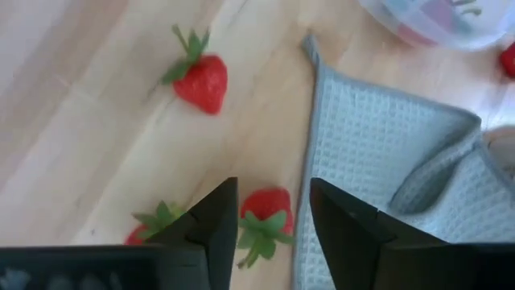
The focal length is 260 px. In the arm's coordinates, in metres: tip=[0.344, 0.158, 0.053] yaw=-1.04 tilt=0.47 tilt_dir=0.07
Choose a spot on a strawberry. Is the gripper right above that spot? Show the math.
Strawberry: pixel (265, 211)
Spot straight below the gripper: (251, 177)
Offset right in the picture ≈ 0.008 m
Offset up in the picture ≈ -0.021 m
Picture right, in the arm's axes = (cos(yaw), sin(yaw)) = (cos(-1.04), sin(-1.04)) = (0.506, -0.862)
Picture up, in the arm's axes = (-sin(yaw), cos(yaw)) = (0.862, 0.506)
Move = offset right × picture right + offset up × picture up = 0.008 × (0.506, -0.862) + (-0.021) × (0.862, 0.506) = (-0.014, -0.018) m
Target = tip + move = (0.344, 0.158) + (-0.014, -0.018) = (0.330, 0.140) m
Distance to move = √((-0.014)² + (-0.018)²) = 0.023 m
Lined up (within 0.02 m)? 0.023 ≥ 0.02, so no
